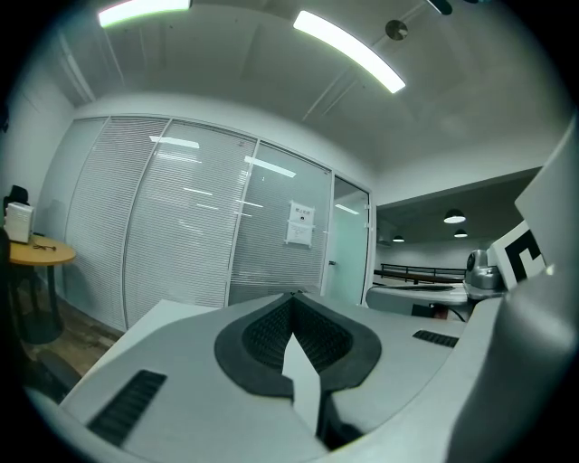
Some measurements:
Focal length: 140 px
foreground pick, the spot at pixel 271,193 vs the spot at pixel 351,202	the spot at pixel 271,193
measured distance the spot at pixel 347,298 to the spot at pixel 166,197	10 ft
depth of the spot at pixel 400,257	20 ft
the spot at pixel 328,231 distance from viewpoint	6 ft
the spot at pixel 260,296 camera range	5 ft
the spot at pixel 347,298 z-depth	7 ft
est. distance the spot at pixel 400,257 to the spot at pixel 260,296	25 ft
